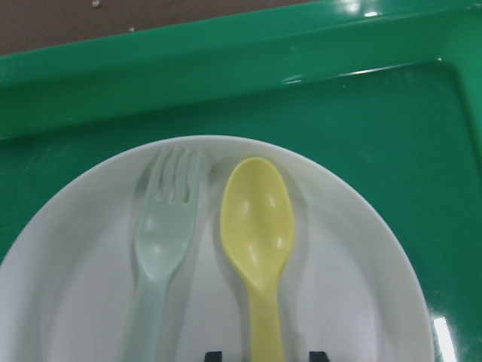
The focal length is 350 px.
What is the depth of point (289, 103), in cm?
17.8
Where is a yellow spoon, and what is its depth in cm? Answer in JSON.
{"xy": [257, 226], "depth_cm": 15.6}
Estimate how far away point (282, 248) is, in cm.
15.5
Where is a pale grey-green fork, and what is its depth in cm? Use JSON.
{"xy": [162, 226], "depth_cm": 15.7}
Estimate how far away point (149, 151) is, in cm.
15.3
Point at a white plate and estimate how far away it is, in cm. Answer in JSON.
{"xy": [354, 271], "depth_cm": 16.5}
